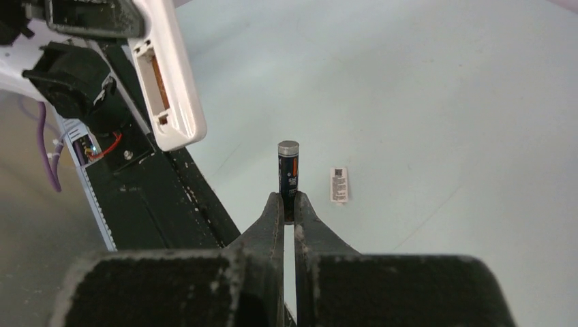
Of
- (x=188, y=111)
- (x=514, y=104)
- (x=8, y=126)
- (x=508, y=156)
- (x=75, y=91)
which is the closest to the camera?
(x=188, y=111)

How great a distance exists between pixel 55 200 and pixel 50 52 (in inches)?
8.60

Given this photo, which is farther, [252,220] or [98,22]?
[252,220]

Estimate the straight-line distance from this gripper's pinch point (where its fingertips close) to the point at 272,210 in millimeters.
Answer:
36

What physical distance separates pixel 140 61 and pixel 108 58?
0.478m

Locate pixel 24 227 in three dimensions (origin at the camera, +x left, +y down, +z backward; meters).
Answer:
(0.396, 0.094, -0.430)

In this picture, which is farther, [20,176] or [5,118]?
[5,118]

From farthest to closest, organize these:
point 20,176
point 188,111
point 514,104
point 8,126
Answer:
point 8,126
point 20,176
point 514,104
point 188,111

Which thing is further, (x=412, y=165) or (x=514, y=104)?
(x=514, y=104)

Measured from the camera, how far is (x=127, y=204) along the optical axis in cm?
42.9

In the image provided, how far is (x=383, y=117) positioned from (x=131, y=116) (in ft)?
1.385

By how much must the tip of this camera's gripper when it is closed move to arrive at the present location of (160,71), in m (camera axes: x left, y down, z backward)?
(0.092, -0.084, -0.057)

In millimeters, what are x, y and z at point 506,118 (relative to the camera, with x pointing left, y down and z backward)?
(-321, -69, -434)

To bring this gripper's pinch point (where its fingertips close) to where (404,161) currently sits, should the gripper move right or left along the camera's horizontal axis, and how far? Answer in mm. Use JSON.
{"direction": "right", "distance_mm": 162}

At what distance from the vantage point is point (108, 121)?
0.461 metres

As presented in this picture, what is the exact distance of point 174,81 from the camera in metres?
0.206

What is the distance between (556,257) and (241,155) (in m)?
0.422

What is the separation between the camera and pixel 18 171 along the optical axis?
0.481 m

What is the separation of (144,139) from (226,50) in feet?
0.769

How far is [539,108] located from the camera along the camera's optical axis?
43.6cm

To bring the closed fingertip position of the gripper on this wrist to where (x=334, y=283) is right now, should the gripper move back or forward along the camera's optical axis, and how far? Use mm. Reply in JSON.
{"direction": "back", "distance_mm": 117}

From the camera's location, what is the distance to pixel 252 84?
0.520 m

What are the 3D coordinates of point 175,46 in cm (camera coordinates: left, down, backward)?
(8.2, -8.3, -20.5)

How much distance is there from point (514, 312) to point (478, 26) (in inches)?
18.67

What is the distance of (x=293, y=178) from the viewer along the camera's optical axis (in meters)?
0.134

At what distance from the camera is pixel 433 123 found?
443mm

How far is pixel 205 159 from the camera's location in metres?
0.456
